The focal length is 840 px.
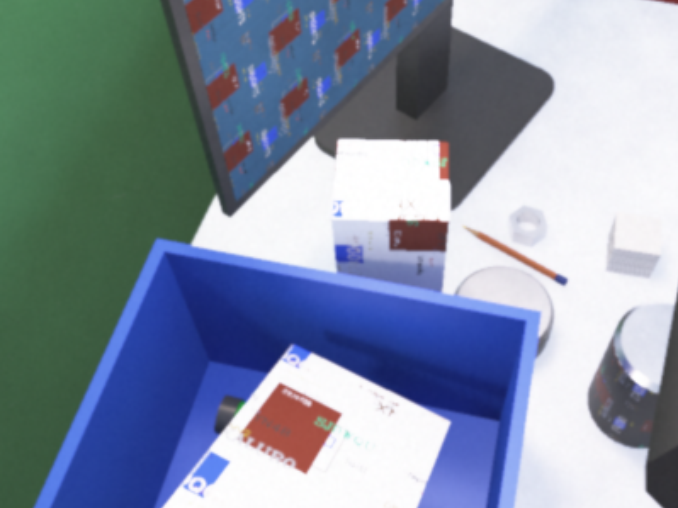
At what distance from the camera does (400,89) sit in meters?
0.814

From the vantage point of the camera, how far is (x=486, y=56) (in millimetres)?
877

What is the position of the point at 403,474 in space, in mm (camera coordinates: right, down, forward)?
(39, 133, 506)

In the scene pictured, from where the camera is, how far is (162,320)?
0.588m

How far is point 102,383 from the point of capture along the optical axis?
1.699ft

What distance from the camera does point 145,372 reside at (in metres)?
0.576

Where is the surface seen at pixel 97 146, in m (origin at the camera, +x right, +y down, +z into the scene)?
(-0.235, -0.105, 0.831)

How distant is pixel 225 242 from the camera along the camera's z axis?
0.777 meters

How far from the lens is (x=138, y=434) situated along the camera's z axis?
584 mm

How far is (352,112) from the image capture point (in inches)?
33.19

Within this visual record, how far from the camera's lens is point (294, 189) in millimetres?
806
